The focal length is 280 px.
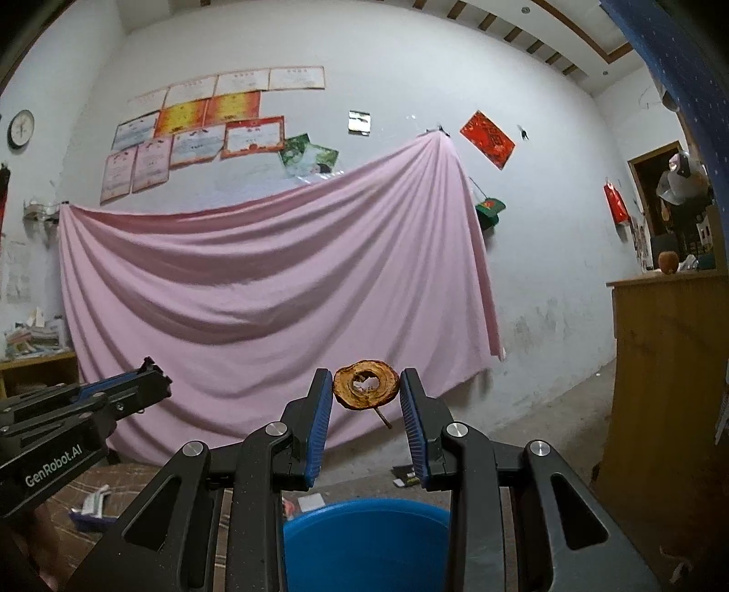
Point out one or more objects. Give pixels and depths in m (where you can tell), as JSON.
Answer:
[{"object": "wooden cabinet", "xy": [670, 364]}, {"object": "stem", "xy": [382, 418]}, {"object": "blue plastic basin", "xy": [365, 538], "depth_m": 0.314}, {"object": "pink sheet", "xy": [274, 296], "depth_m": 0.936}]

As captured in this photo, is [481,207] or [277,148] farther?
[481,207]

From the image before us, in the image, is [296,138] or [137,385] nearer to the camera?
[137,385]

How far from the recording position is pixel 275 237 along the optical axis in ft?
3.122

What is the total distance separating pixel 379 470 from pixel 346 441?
0.280m

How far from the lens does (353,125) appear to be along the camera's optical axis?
1101 millimetres

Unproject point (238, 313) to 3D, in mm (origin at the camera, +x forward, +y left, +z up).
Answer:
(896, 422, -32)

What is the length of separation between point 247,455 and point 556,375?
1.757m

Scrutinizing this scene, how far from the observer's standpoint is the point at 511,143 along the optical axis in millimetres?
1340

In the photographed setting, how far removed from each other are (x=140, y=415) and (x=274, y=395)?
53.4 cm

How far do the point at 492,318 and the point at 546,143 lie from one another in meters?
1.496

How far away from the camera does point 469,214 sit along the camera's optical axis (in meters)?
1.113

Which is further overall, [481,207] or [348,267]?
[481,207]

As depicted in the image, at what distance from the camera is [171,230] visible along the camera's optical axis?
0.840 meters

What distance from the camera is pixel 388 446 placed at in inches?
42.12

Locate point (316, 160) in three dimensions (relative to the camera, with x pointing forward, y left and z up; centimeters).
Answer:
(105.2, 18.8, 59.5)

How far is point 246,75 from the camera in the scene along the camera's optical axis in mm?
985

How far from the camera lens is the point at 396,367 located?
1.002 m
